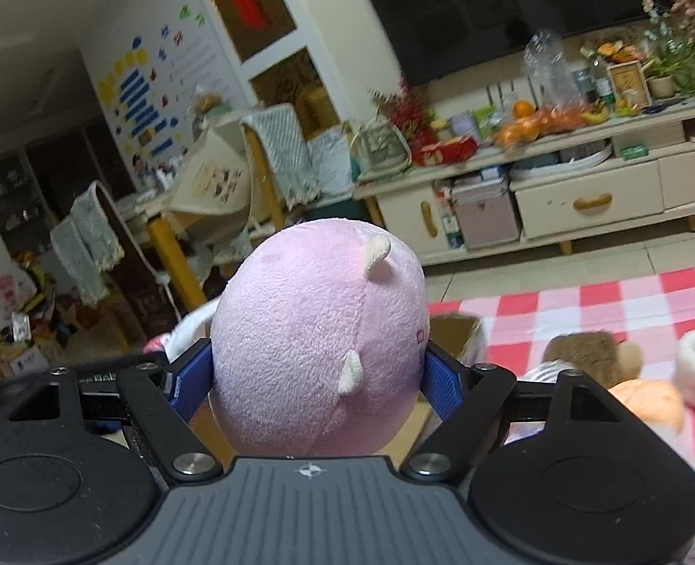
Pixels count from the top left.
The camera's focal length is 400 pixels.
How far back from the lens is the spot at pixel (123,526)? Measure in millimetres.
44 millimetres

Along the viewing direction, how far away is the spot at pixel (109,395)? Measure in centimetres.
8 centimetres

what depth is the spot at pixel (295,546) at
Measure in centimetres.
4 centimetres

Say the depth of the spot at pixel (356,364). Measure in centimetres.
11 centimetres

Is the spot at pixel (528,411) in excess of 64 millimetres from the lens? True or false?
true

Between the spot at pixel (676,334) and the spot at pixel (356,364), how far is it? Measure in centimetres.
30 centimetres

